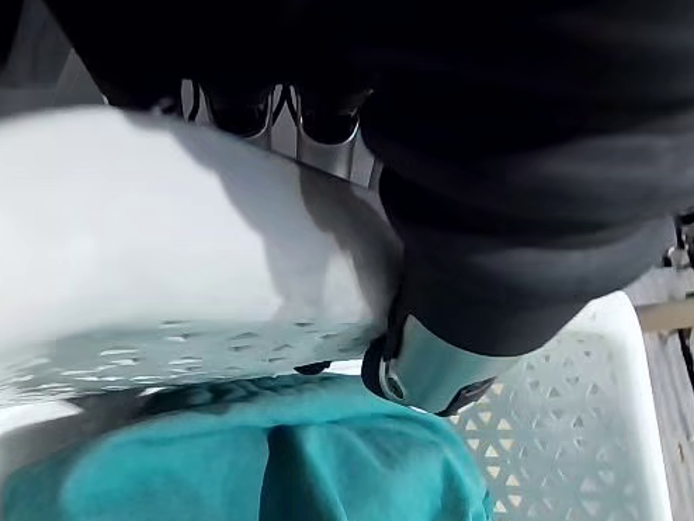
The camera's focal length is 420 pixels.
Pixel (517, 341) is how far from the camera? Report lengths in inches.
Approx. 2.8in
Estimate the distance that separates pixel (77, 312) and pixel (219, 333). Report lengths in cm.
Approx. 2.4cm
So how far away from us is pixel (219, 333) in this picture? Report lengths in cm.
Approx. 7.7cm
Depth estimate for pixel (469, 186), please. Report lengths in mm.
Approx. 54mm
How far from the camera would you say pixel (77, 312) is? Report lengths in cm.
Approx. 5.9cm
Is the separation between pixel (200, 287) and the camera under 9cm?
Yes
